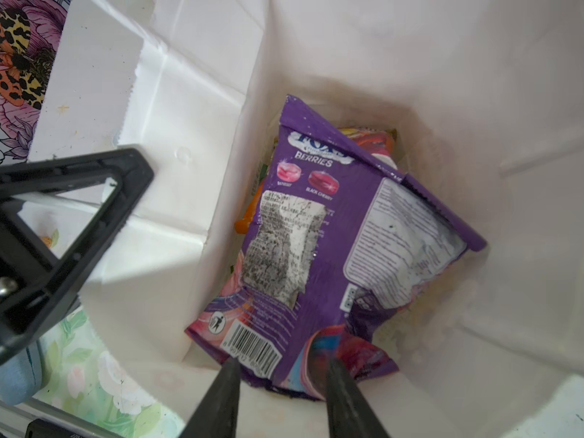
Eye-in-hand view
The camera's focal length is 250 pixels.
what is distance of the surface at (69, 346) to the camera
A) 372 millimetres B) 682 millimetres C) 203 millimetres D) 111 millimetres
A) 372 millimetres
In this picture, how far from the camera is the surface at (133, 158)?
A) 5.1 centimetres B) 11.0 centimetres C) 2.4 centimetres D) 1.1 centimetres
B) 11.0 centimetres
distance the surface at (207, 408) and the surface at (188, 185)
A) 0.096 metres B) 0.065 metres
A) 0.096 metres
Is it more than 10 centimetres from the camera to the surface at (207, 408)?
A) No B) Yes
A) No
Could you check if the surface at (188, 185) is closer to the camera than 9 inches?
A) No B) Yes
B) Yes
